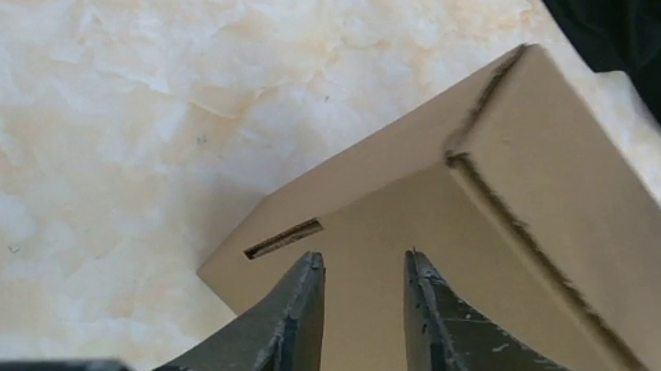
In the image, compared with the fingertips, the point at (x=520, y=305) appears lower.
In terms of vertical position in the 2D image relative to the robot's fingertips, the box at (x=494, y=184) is further up.
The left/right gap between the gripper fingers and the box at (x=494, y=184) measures 0.031 m to the right.
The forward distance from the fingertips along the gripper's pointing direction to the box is 0.007 m.
